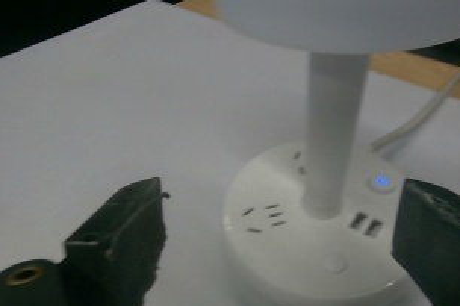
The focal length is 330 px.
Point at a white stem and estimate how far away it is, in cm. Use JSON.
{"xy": [336, 70], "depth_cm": 12.3}
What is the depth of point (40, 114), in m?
0.33
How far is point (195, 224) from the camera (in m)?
0.22
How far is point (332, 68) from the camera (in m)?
0.12
